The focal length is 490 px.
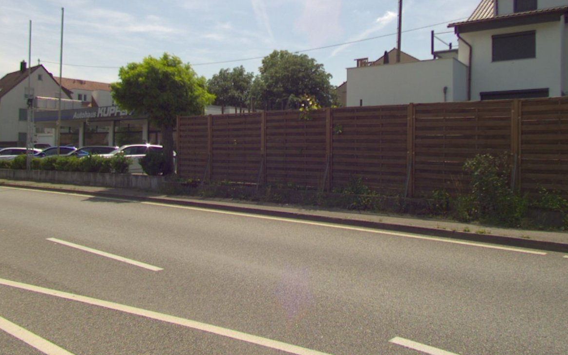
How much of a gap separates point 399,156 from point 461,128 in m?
1.30

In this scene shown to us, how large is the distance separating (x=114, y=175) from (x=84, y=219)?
255 inches

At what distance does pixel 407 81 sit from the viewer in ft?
71.5

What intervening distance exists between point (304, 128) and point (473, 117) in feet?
12.1

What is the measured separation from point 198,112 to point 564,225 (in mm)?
11388

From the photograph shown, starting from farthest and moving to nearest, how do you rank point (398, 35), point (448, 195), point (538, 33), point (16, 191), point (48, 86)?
point (48, 86)
point (398, 35)
point (538, 33)
point (16, 191)
point (448, 195)

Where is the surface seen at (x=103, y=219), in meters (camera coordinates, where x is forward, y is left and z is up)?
(9.88, 3.71, -0.84)

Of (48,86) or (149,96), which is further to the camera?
(48,86)

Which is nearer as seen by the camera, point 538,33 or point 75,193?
point 75,193

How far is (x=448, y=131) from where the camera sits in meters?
9.35

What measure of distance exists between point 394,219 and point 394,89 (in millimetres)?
14382

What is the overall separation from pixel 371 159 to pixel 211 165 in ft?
15.4

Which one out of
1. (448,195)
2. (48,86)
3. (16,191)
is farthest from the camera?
(48,86)

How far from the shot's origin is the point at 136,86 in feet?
47.8

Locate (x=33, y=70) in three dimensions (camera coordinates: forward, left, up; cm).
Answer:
(5708, 3074, 1272)

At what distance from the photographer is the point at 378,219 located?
893 centimetres

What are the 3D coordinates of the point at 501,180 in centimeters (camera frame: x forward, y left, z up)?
(865, -370, -4)

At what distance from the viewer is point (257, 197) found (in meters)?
11.8

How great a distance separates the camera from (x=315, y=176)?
1117 centimetres

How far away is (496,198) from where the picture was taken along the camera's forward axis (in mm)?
8576

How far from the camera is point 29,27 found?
21.5 metres

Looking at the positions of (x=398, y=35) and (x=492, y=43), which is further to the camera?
(x=398, y=35)

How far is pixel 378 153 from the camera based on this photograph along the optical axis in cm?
1025
